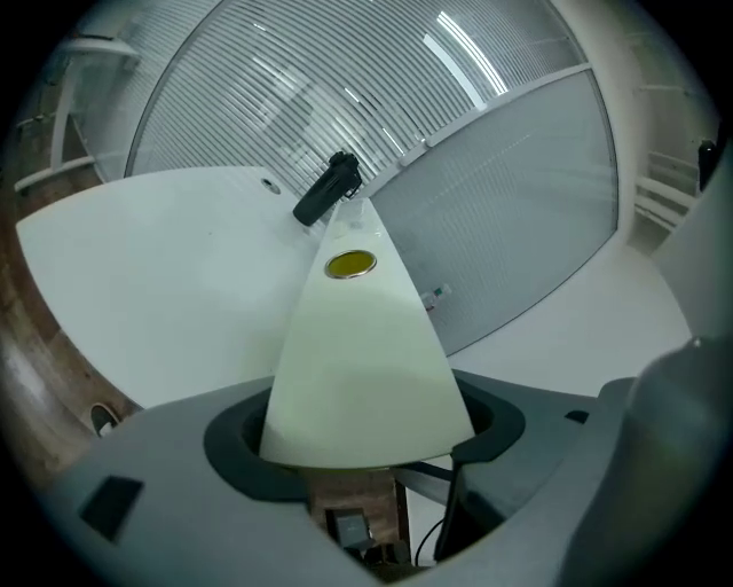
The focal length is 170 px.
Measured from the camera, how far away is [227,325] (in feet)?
0.509

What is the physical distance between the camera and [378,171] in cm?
50.2

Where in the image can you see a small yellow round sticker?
[349, 264]

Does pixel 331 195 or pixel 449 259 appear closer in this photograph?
pixel 331 195

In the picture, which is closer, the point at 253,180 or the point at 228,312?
the point at 228,312

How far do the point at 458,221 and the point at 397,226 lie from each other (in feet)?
0.792

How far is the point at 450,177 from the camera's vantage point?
0.509 metres

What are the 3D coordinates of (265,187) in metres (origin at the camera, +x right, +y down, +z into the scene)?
(-0.277, -0.276, 0.387)

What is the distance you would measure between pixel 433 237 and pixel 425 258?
0.293ft

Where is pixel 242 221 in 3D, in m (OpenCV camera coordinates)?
(-0.223, -0.121, 0.256)

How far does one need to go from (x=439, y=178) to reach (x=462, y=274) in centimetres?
42.2

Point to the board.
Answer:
(361, 367)

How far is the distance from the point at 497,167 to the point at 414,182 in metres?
0.345

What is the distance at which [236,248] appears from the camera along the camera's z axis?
0.719ft

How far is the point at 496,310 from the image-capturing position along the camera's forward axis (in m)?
0.865

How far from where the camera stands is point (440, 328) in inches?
36.09

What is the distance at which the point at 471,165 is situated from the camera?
481 mm

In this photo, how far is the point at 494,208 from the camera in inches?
22.12

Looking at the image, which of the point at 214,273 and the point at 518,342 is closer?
the point at 214,273
